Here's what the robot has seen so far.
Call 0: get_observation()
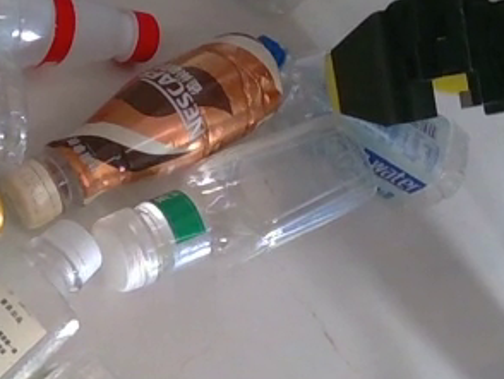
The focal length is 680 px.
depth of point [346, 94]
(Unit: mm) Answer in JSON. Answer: {"answer_mm": 384}
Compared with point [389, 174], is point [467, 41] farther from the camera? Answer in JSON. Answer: {"answer": false}
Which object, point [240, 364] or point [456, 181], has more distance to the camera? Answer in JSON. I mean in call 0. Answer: {"answer": "point [456, 181]"}
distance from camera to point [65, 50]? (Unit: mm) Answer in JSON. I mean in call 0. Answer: {"answer_mm": 353}
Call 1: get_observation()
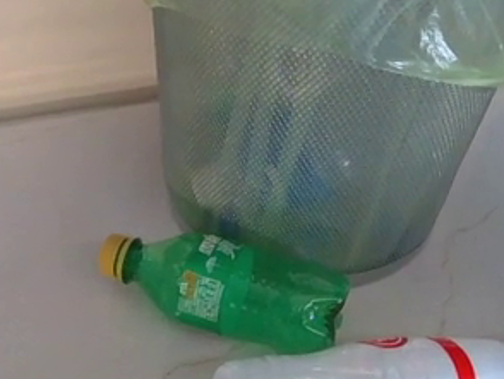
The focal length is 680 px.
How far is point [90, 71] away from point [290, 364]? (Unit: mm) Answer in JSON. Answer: {"answer_mm": 382}
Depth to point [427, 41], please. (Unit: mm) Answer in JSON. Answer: {"answer_mm": 316}
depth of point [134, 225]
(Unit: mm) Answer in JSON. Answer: {"answer_mm": 514}
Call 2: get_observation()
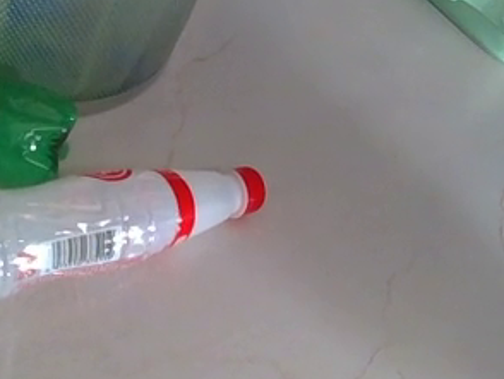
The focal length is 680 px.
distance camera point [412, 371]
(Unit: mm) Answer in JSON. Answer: {"answer_mm": 419}
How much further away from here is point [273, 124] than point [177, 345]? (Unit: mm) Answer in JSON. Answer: {"answer_mm": 127}
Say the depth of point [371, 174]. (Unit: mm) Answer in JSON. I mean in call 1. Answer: {"answer_mm": 391}
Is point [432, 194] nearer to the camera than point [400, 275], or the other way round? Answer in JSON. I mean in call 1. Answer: {"answer": "point [432, 194]"}
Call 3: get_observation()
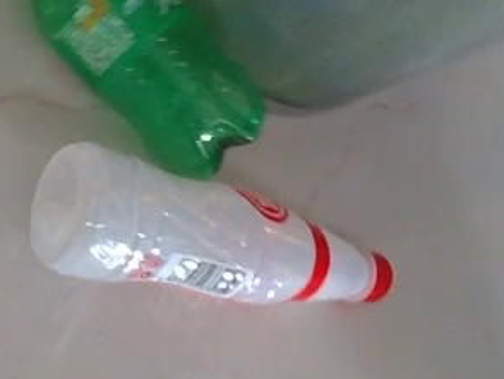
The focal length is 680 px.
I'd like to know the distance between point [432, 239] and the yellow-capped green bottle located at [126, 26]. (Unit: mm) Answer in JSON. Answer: {"answer_mm": 262}
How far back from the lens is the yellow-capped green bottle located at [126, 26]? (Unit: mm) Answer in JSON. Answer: {"answer_mm": 292}
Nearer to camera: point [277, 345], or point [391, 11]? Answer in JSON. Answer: {"answer": "point [391, 11]"}
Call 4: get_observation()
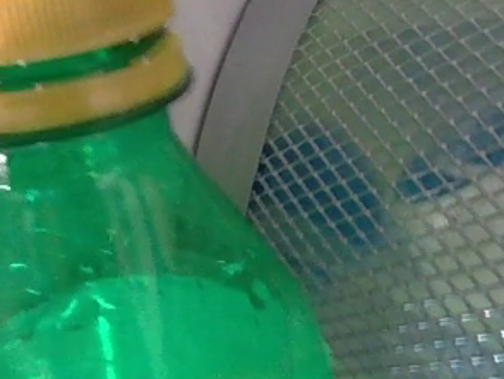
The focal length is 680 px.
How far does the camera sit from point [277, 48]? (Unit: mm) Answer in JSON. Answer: {"answer_mm": 134}
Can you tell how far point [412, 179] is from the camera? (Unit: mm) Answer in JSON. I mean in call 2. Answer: {"answer_mm": 518}
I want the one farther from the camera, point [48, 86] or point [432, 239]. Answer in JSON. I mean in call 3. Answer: {"answer": "point [432, 239]"}
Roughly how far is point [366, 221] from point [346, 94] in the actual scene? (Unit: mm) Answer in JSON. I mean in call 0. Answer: {"answer_mm": 121}
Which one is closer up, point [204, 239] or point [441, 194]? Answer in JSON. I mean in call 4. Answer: {"answer": "point [204, 239]"}
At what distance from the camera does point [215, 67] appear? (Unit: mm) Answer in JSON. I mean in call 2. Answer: {"answer_mm": 509}
